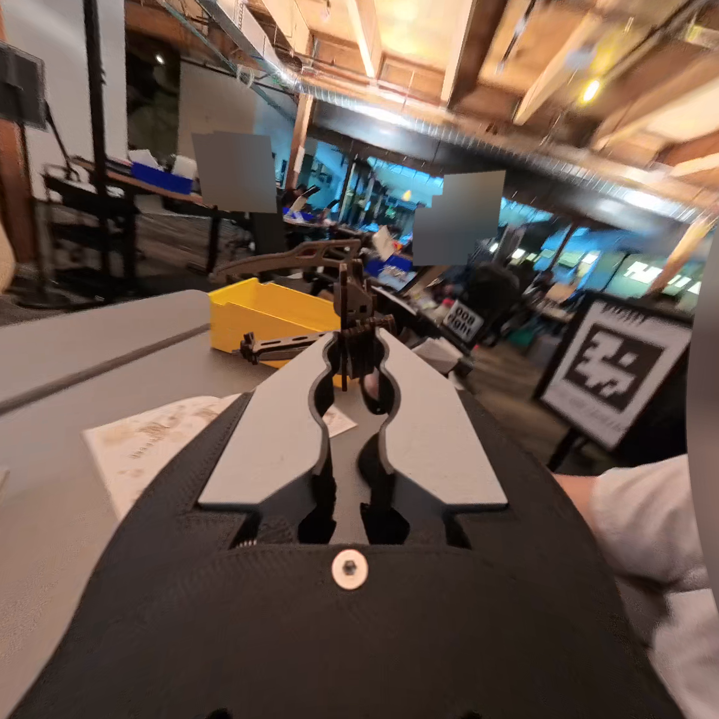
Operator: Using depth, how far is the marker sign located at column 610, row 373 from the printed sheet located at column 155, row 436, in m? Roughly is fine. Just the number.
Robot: 0.84
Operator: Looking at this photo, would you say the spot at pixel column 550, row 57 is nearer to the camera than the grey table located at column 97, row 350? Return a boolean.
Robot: False
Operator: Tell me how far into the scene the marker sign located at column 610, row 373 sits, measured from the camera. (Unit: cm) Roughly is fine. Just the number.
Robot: 66
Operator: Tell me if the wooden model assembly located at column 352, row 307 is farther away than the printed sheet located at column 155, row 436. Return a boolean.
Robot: False
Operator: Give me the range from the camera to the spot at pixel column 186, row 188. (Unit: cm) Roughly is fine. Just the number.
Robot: 204
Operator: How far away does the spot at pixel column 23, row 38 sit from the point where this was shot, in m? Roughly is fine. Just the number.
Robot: 3.18
